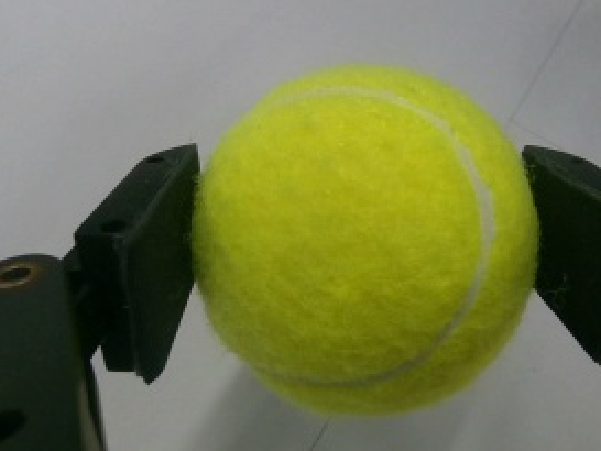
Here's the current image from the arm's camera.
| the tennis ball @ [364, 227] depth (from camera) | 7.9 centimetres |
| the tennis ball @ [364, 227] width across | 6.5 centimetres |
